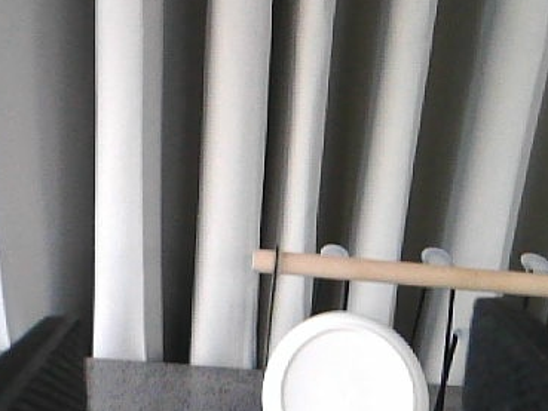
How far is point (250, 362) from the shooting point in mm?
646

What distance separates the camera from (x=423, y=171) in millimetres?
585

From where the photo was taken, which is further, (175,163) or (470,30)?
(175,163)

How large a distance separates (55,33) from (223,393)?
0.318m

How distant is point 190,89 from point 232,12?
0.277 ft

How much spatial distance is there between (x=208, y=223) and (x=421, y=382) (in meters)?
0.259

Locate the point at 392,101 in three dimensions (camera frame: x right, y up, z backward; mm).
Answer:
(88, 77, -532)

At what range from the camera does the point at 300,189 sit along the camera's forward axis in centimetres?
56.1

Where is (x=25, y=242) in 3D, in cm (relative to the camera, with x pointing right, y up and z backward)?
(-20.2, -3.0, -60.4)

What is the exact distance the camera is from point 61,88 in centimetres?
57.6

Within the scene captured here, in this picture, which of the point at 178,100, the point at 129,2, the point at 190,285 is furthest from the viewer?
the point at 190,285

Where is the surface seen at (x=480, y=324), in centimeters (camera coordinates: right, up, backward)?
(3.1, -1.8, -10.9)

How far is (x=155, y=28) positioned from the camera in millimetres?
535

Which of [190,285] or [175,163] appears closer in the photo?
[175,163]

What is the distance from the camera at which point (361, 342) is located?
39.7cm

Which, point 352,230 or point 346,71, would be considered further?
point 352,230

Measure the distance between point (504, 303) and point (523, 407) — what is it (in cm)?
1.7

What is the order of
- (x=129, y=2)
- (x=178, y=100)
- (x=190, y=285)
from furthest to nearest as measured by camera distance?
(x=190, y=285), (x=178, y=100), (x=129, y=2)

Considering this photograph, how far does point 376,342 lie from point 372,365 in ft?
0.042

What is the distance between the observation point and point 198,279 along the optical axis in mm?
621

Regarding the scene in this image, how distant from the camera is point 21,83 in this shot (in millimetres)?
555

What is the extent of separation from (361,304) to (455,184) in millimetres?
122

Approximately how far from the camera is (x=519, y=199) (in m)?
0.570
